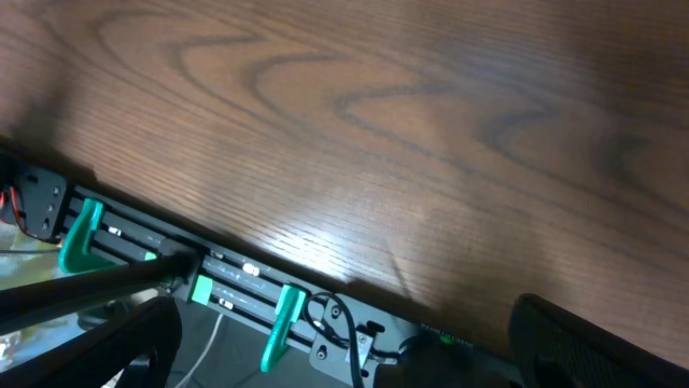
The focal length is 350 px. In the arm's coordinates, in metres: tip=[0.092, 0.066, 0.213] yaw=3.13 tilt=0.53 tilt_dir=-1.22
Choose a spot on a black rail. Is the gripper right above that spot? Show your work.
Black rail: pixel (231, 269)
Where the gripper would land: (392, 247)
Error right in the picture ≈ -0.147 m
Error up in the picture ≈ -0.024 m
Picture right, in the arm's axes = (cos(yaw), sin(yaw)) = (cos(3.13), sin(3.13)) = (-1.000, 0.012)
Picture up, in the arm's axes = (-sin(yaw), cos(yaw)) = (-0.012, -1.000)
Move = error right · picture right + error up · picture up = -0.147 · (-1.000, 0.012) + (-0.024) · (-0.012, -1.000) = (0.147, 0.022) m
New position = tip + move = (0.092, 0.066) + (0.147, 0.022) = (0.239, 0.088) m
Length of the move = √(0.147² + 0.022²) = 0.149 m
Lined up (within 0.02 m)? 0.149 ≥ 0.02, so no
